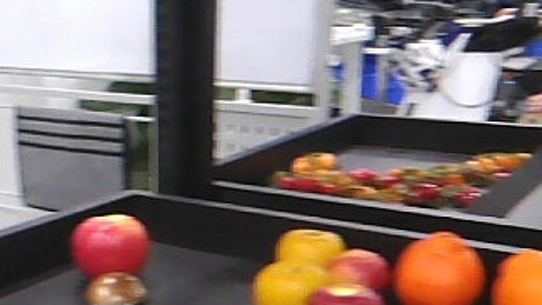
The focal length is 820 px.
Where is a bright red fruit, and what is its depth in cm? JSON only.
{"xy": [112, 242], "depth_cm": 99.8}
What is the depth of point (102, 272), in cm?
100.5
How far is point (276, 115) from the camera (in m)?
1.85
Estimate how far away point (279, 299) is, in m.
0.86
